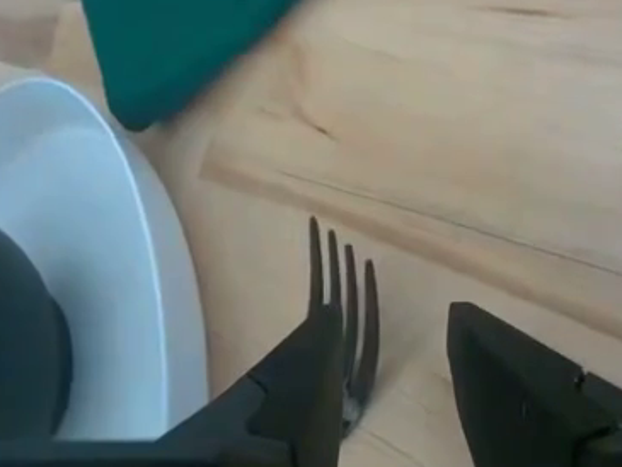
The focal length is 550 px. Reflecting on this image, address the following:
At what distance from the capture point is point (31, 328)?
19.4 cm

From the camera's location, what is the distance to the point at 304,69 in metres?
0.170

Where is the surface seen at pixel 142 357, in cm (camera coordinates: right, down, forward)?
(-5.9, 4.3, 19.8)

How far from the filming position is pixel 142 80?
0.197 meters

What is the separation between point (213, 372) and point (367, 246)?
0.228 ft

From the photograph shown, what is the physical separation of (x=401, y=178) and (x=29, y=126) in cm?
20.3

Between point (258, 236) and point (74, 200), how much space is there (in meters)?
0.113

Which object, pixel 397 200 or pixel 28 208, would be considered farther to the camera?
pixel 28 208

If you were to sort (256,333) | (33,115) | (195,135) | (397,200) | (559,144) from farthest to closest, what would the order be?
(33,115) > (195,135) > (256,333) > (397,200) > (559,144)

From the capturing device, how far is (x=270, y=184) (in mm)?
174

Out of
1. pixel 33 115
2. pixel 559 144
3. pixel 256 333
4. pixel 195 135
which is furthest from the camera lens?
pixel 33 115

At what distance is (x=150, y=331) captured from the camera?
19.7 cm

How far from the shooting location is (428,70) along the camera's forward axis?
14.1cm

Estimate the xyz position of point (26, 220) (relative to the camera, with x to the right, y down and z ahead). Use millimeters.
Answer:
(-138, -6, 275)

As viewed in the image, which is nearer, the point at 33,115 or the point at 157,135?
the point at 157,135

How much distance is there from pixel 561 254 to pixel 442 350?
0.117ft

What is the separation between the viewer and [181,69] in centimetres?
19.0

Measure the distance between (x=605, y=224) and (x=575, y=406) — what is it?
5.9cm

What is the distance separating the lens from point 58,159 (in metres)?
0.259

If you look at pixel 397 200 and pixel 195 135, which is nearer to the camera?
pixel 397 200

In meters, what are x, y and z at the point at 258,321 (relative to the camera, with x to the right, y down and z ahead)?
(-0.016, 0.027, 0.170)

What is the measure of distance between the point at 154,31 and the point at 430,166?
11.7 centimetres

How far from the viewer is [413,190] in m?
0.140
